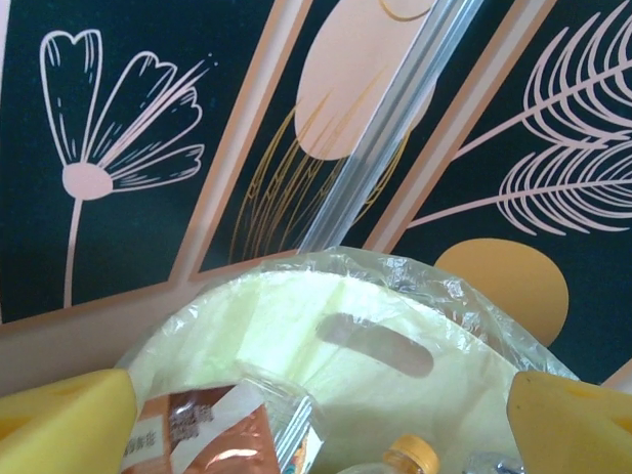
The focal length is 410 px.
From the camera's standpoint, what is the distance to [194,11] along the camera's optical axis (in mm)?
282

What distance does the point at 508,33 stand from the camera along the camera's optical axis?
0.489 m

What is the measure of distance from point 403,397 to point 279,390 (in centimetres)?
10.0

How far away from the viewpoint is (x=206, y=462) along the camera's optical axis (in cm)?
14.5

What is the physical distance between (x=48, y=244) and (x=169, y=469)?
0.243 m

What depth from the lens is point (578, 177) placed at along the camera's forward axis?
47.5cm

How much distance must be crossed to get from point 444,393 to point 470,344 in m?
0.042

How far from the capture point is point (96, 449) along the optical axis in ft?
0.258

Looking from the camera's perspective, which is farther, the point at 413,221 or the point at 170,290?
the point at 413,221

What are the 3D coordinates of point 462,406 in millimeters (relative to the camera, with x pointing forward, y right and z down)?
(271, 99, 115)

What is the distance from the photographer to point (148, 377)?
148mm

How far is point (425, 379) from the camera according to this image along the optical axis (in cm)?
28.1

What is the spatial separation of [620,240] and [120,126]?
1.732ft

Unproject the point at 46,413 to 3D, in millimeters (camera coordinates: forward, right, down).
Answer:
(69, -47, 31)

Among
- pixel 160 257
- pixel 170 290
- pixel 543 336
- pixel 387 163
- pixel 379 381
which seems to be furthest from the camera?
pixel 387 163

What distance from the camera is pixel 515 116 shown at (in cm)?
50.1

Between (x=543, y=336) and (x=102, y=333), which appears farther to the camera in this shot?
(x=543, y=336)

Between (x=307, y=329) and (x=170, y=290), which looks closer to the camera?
(x=307, y=329)

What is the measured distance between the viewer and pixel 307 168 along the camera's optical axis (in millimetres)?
527

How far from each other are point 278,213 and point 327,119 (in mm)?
138

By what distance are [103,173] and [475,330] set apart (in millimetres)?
292

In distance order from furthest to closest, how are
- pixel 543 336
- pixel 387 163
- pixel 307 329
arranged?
pixel 387 163
pixel 543 336
pixel 307 329

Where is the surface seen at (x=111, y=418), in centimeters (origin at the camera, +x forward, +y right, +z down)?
(8.4, -4.3, 3.8)
